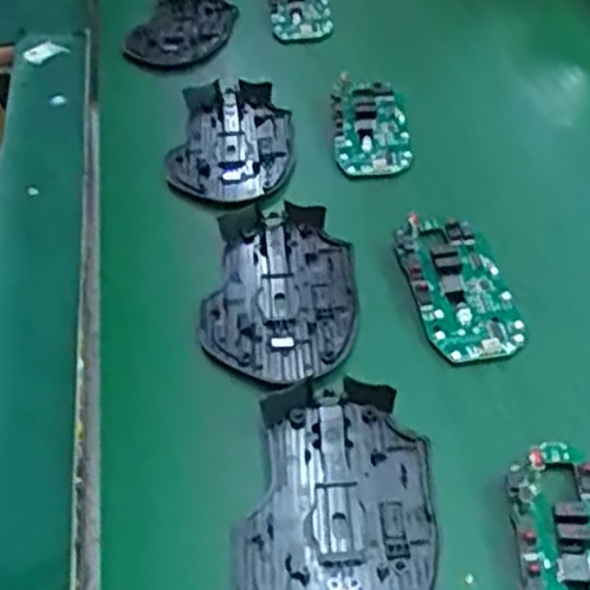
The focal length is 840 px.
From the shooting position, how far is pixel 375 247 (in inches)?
17.01

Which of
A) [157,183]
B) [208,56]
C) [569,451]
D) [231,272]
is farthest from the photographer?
[208,56]

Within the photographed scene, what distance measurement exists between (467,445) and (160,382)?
0.143 meters

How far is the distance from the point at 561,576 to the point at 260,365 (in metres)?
0.155

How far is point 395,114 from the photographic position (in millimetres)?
509

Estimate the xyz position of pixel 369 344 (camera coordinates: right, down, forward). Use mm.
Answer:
(35, 23, 390)

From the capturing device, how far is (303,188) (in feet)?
1.548

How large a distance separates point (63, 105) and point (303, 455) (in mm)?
291

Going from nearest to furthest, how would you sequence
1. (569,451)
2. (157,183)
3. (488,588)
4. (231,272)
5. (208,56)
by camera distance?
(488,588) < (569,451) < (231,272) < (157,183) < (208,56)

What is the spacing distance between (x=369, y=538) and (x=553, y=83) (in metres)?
0.364

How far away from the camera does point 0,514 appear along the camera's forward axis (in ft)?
1.083

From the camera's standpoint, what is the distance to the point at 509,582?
0.303 m

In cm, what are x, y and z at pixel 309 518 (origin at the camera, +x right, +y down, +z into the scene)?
(0.6, 8.7, 32.7)

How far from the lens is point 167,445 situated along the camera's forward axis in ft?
1.197

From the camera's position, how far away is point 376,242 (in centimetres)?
43.5

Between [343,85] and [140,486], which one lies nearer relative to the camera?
[140,486]

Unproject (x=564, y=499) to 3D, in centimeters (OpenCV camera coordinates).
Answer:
(10.3, 7.8, 32.2)

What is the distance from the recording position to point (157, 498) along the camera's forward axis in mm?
348

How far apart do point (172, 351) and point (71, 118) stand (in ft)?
0.644

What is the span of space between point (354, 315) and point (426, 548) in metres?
0.124

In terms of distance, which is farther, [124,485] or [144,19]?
[144,19]

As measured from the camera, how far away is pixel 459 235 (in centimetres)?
42.9

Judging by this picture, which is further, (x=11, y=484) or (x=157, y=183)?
(x=157, y=183)
